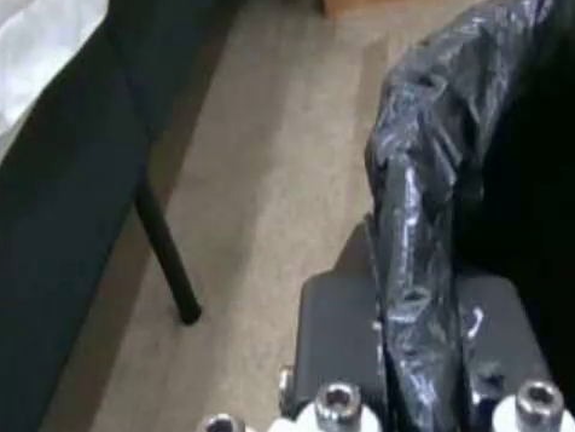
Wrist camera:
Is the spot at pixel 553,231 more than 0.1 m from where the picture was taken?
(a) Yes
(b) No
Answer:
a
Camera distance of the spot at pixel 98,62?
(a) 0.383 m
(b) 0.559 m
(c) 0.263 m
(d) 0.815 m
Answer:
b
Between the spot at pixel 265,26 and the spot at pixel 236,356, what's closest to the camera?
(a) the spot at pixel 236,356
(b) the spot at pixel 265,26
Answer:
a
